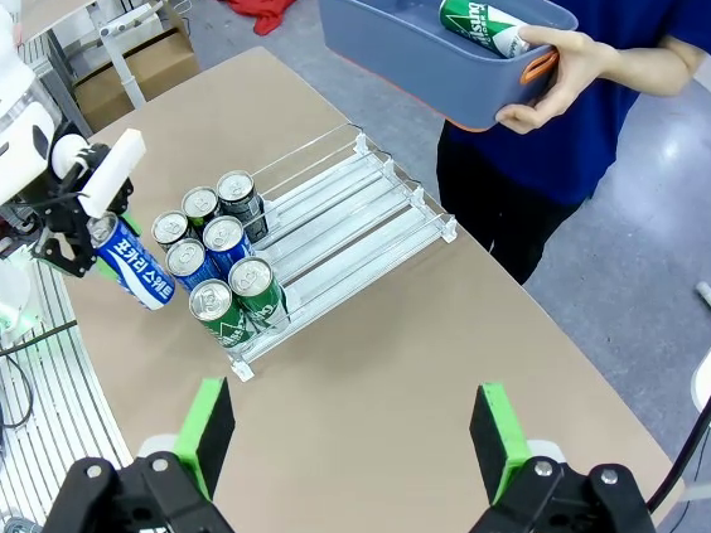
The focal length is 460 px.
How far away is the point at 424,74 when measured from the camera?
45.7 cm

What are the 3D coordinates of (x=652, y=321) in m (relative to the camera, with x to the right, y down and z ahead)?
(1.182, 0.220, 1.529)

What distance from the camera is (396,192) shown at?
2.370 ft

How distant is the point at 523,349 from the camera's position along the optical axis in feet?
1.93

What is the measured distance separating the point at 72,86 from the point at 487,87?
2053 mm

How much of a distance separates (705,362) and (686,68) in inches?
17.52

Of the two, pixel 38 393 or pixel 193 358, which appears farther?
pixel 38 393

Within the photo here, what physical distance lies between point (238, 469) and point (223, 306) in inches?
8.68

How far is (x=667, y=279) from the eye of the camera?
1.61 metres

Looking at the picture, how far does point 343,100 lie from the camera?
212.9cm

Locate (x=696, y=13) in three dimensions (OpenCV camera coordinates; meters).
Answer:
(0.412, -0.303, 0.369)

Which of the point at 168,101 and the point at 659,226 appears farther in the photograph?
the point at 659,226

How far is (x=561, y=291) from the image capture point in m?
1.61

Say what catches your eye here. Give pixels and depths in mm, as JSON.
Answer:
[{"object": "green can", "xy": [484, 22], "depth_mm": 459}, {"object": "bin", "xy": [421, 72], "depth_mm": 456}]

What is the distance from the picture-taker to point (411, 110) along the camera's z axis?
81.83 inches

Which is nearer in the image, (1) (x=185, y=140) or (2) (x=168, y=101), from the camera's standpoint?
(1) (x=185, y=140)

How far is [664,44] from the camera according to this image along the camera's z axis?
44.3 cm

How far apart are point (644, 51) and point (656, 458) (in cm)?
53.9
